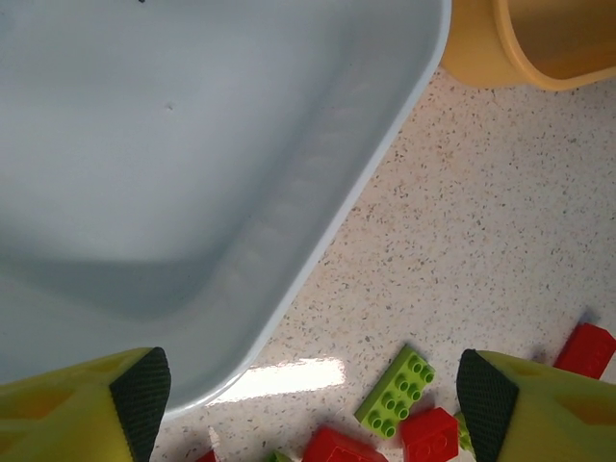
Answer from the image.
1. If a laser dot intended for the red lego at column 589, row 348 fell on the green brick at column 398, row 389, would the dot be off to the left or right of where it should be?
Left.
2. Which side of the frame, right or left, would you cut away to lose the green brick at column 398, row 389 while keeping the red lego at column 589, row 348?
Left.
